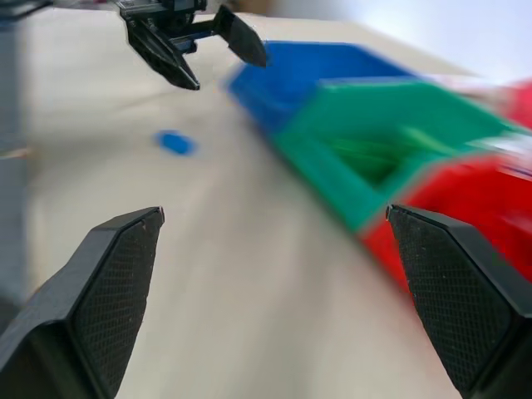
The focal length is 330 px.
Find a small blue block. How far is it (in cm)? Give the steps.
Pixel: (170, 140)
Endpoints: (157, 133), (194, 150)
Span in the image = sqrt((194 - 157)**2 + (150 - 133)**2) = 41 px
Physical span ~ 3.6 cm
Distance = focal length * physical span / span in the image = 330 * 3.6 / 41 = 29.0 cm
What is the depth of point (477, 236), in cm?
7.2
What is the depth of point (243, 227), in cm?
24.4
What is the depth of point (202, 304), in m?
0.190
